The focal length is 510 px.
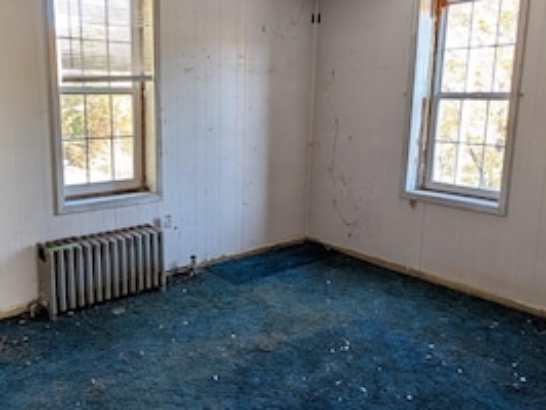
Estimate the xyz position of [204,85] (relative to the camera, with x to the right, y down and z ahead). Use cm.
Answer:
(-56, -94, 386)

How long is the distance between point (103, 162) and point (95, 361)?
4.75 ft

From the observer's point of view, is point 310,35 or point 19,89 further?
point 310,35

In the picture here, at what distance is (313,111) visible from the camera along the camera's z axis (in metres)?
4.67

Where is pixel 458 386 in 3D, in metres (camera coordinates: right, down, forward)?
(0.89, 0.89, 2.66)

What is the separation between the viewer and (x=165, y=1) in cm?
351

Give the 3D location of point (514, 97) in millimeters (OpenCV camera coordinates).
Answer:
(1522, -707, 3434)

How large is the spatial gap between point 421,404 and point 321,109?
2.77 m

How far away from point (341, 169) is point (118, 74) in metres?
2.08

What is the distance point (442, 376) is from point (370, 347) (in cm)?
41

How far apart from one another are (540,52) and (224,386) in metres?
2.74

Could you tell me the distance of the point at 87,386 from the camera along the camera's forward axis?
2.47m

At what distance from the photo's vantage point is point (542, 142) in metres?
3.36

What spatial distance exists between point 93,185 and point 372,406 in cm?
230

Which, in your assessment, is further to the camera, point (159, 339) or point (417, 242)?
point (417, 242)

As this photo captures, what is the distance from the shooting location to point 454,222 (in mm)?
3859

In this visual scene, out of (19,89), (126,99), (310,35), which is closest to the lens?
(19,89)

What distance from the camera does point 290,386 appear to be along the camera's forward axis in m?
2.59

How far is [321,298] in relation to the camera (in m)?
3.67

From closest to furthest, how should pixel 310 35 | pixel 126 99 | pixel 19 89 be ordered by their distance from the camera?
pixel 19 89
pixel 126 99
pixel 310 35

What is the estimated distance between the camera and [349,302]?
3621 millimetres

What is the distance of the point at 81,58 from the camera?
3250 millimetres
